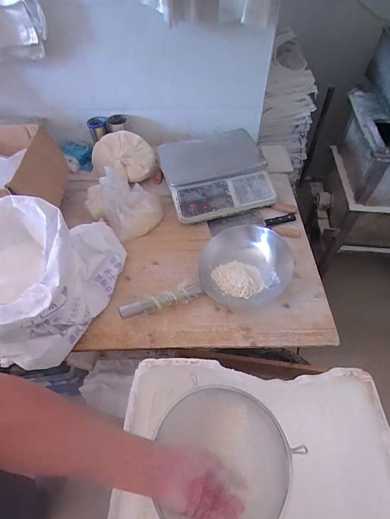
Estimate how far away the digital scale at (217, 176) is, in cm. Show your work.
Opposite edges: (168, 186), (266, 162)
Actual span ≈ 33.9 cm
Apparent span = sqrt((266 - 168)^2 + (186 - 162)^2) = 101 px
Focal length ≈ 310 px
Distance from the camera = focal length * actual span / apparent span = 310 * 33.9 / 101 = 104.0 cm
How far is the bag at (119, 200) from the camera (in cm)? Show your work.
Opposite edges: (99, 179), (156, 226)
Actual span ≈ 22.7 cm
Apparent span = sqrt((156 - 99)^2 + (226 - 179)^2) = 74 px
Distance from the camera = focal length * actual span / apparent span = 310 * 22.7 / 74 = 95.1 cm
